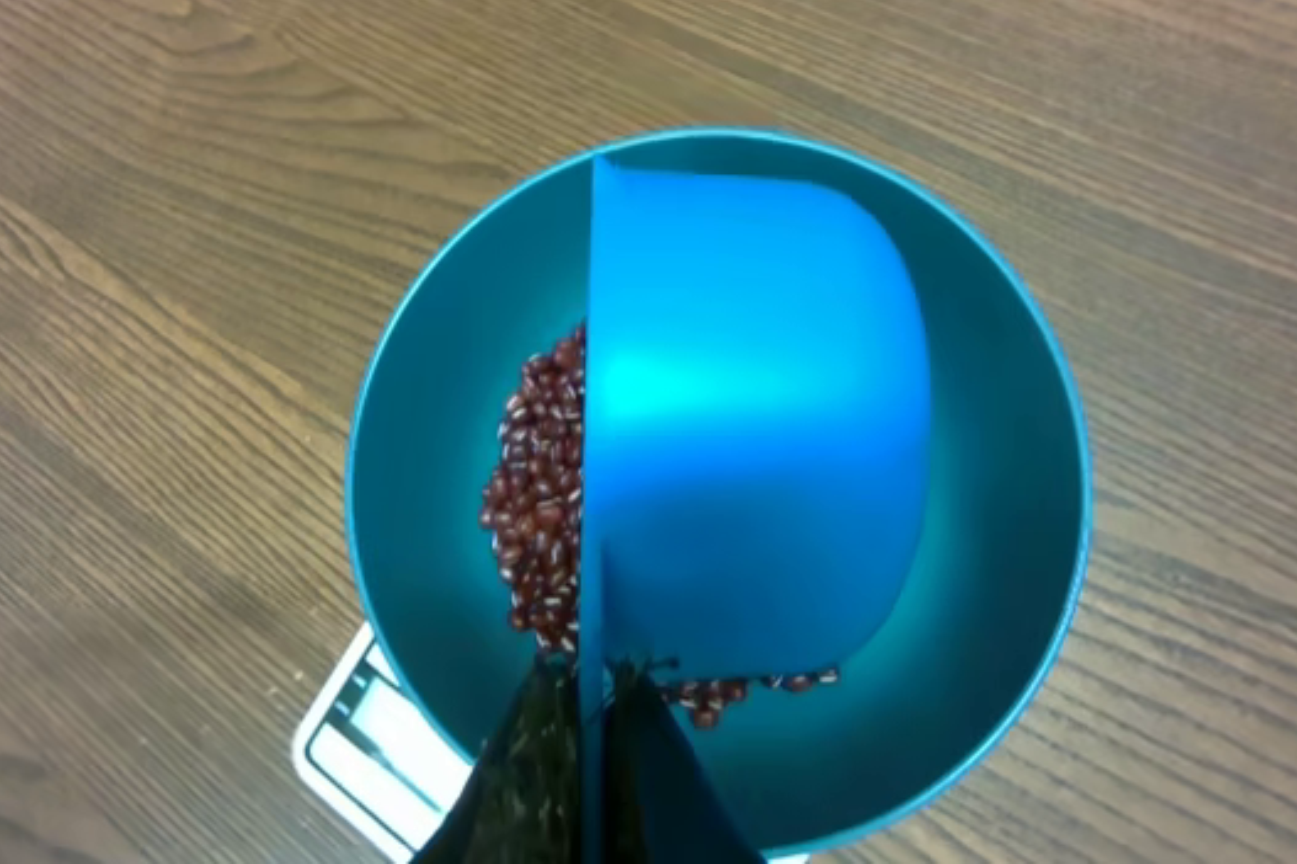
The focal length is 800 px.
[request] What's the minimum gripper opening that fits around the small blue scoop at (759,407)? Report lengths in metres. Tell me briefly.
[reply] Probably around 0.045 m.
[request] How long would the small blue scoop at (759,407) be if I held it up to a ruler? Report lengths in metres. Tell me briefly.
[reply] around 0.073 m
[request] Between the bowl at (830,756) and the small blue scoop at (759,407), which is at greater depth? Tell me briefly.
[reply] The bowl is farther.
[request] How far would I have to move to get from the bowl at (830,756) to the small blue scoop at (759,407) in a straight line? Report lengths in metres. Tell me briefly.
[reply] Somewhere around 0.132 m.
